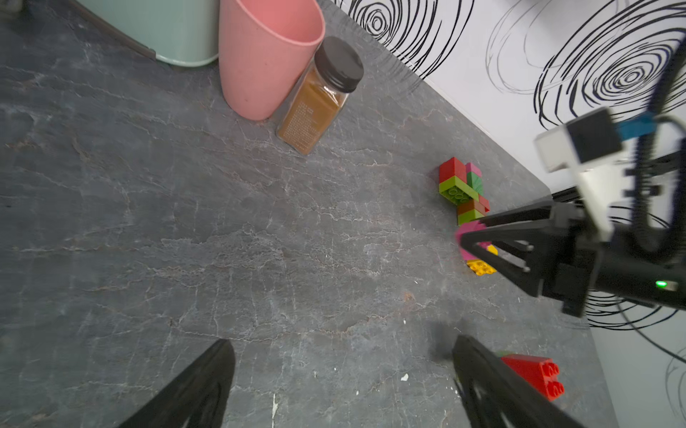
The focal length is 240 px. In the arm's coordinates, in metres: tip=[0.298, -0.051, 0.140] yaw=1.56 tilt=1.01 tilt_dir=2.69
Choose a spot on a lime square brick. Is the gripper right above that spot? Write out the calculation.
Lime square brick: pixel (453, 188)
Going straight down, the gripper lands at: (249, 338)
Error right in the image ≈ 0.296 m
Error up in the image ≈ 0.204 m
Image right, in the arm's axes = (cos(yaw), sin(yaw)) = (cos(1.56), sin(1.56)) = (0.011, 1.000)
Image up, in the arm's axes = (-sin(yaw), cos(yaw)) = (-1.000, 0.011)
Move = error right · image right + error up · image up = 0.296 · (0.011, 1.000) + 0.204 · (-1.000, 0.011) = (-0.201, 0.298) m
Goal = tip + move = (0.298, -0.051) + (-0.201, 0.298) = (0.097, 0.247) m
Length of the move = √((-0.201)² + 0.298²) = 0.359 m
Lined up (within 0.02 m)? 0.359 ≥ 0.02, so no
